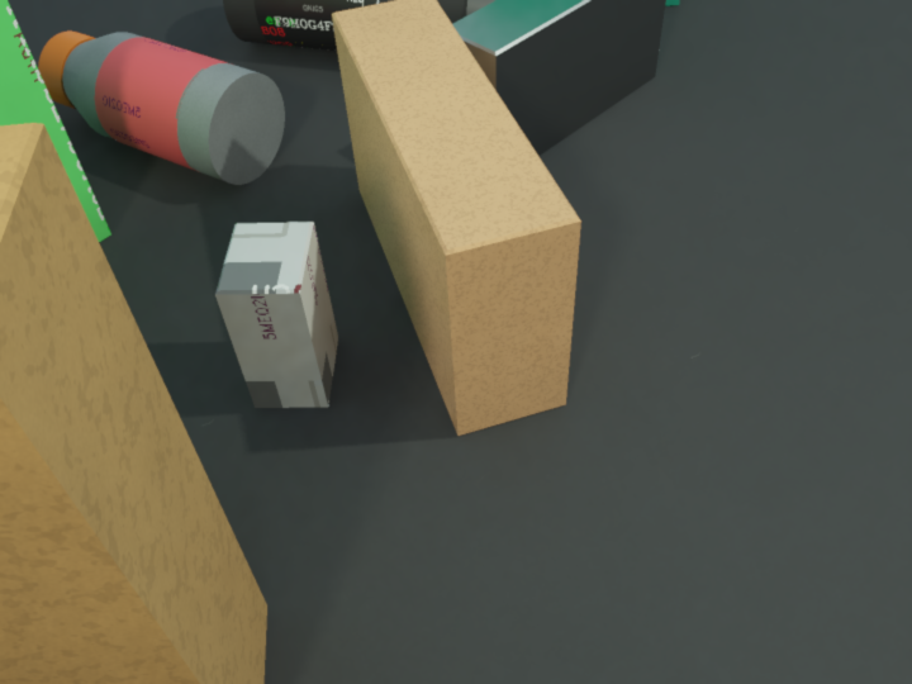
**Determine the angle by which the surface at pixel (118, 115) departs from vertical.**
Roughly 13 deg

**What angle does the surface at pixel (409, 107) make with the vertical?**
Roughly 90 deg

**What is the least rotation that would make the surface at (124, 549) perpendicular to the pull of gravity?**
Roughly 90 deg

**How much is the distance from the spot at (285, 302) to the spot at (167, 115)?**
Roughly 12.7cm

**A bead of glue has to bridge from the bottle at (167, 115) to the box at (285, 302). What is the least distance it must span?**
Roughly 7.5cm

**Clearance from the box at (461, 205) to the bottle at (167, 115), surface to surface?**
Roughly 4.1cm

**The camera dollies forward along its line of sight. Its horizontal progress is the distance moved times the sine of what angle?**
Roughly 42 deg

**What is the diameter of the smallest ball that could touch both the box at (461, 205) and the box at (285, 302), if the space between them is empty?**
Roughly 2.4cm

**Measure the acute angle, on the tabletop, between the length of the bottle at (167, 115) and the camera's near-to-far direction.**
Roughly 57 deg

